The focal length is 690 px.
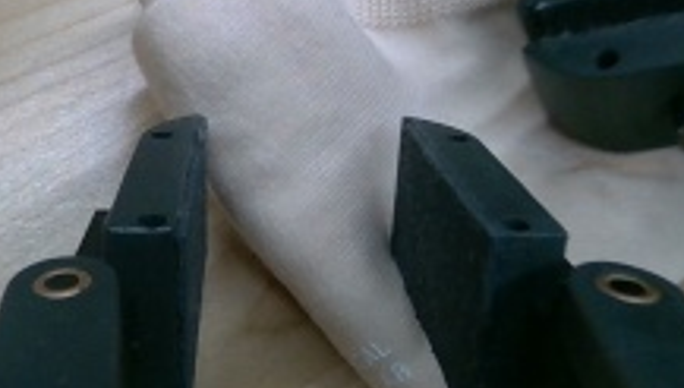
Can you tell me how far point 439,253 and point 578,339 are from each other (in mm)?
21

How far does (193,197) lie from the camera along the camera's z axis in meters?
0.08

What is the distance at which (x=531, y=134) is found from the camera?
0.420ft

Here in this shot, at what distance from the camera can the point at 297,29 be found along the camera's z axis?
100mm

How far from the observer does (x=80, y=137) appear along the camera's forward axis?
117 millimetres

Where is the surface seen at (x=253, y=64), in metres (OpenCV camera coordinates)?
(-0.013, -0.019, 0.097)

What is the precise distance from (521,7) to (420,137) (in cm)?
3.2

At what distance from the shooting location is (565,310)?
7.1 cm

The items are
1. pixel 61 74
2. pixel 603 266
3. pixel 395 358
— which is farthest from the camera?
pixel 61 74

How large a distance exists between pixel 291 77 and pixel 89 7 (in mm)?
54

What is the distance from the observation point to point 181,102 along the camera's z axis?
0.315ft

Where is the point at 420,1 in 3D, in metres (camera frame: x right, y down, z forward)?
(0.014, -0.034, 0.122)

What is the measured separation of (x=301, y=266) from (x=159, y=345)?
3.0 cm

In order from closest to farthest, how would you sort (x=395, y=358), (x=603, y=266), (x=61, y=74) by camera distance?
(x=603, y=266) < (x=395, y=358) < (x=61, y=74)

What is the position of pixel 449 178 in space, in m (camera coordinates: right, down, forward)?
(0.012, -0.002, 0.082)

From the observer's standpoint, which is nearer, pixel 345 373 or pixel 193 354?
pixel 193 354

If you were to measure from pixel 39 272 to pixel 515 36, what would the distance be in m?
0.10

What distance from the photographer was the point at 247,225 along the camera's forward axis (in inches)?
3.86

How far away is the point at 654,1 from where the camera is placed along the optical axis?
105mm

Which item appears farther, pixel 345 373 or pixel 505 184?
pixel 345 373

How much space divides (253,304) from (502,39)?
0.213 ft

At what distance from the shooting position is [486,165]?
0.280ft

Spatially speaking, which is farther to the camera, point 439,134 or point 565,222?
point 565,222
